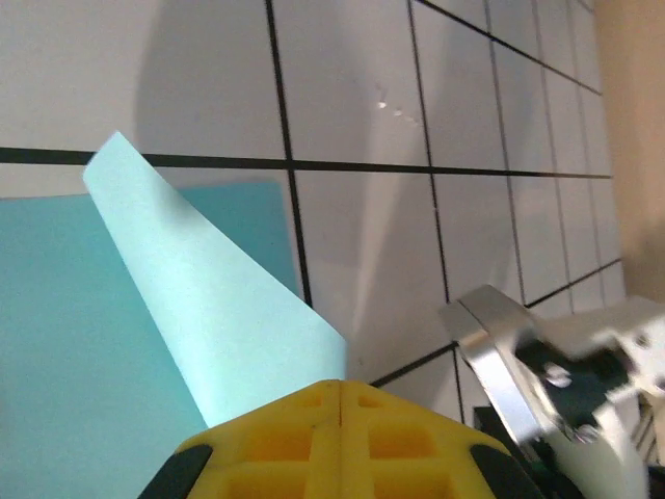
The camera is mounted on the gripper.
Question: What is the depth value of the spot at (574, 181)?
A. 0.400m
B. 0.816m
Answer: A

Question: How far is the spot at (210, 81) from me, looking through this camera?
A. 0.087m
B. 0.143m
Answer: B

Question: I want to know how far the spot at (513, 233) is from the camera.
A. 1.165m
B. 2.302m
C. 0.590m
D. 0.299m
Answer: D

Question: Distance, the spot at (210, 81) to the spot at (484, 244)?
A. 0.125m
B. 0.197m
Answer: B

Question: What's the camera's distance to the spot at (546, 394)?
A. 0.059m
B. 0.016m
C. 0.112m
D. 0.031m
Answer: C

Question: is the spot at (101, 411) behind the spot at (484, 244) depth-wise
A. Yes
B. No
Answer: B

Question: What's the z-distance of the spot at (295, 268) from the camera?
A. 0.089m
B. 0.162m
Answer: B

